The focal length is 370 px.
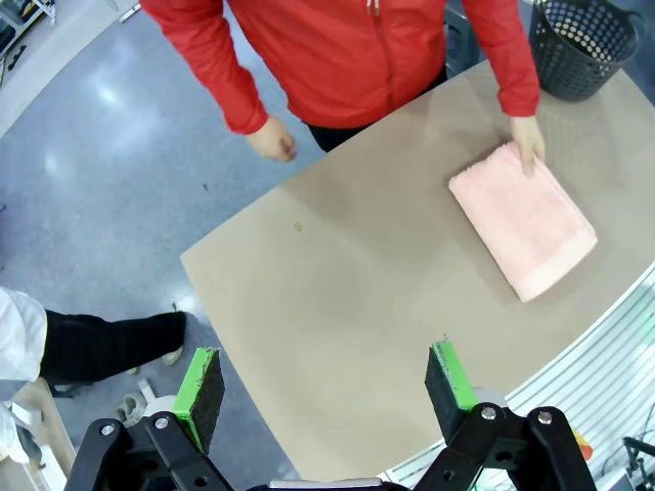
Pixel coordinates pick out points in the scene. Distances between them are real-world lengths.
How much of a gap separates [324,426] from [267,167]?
1.38 m

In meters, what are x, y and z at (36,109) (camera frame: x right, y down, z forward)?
(-2.530, -1.234, 2.354)

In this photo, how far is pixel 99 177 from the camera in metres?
2.01

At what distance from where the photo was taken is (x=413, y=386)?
0.64 metres

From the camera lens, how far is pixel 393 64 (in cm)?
61.5

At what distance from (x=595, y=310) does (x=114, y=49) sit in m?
3.23

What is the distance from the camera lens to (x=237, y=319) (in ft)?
2.38

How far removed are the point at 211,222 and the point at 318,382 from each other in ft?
4.26

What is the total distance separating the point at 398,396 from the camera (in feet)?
2.11

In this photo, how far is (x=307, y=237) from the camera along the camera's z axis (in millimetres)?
733

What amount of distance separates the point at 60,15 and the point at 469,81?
132.52 inches

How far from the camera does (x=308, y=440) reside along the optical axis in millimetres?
653

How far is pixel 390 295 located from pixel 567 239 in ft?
1.15

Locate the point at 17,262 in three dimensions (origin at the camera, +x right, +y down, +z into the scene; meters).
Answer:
(-2.268, 0.081, 2.055)

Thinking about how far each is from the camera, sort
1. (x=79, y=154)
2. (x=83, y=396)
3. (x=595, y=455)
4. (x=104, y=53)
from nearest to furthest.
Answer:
(x=595, y=455), (x=83, y=396), (x=79, y=154), (x=104, y=53)

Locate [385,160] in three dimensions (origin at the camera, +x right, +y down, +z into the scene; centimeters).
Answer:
(12.0, -18.6, 73.6)

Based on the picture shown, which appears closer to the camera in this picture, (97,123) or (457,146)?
(457,146)

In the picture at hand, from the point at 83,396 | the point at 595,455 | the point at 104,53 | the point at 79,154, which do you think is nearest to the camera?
the point at 595,455

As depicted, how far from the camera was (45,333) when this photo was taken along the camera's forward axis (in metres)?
0.93

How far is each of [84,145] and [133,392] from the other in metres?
1.65

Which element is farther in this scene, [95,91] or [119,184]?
[95,91]

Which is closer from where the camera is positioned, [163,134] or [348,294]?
[348,294]

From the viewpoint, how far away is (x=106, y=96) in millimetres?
2147
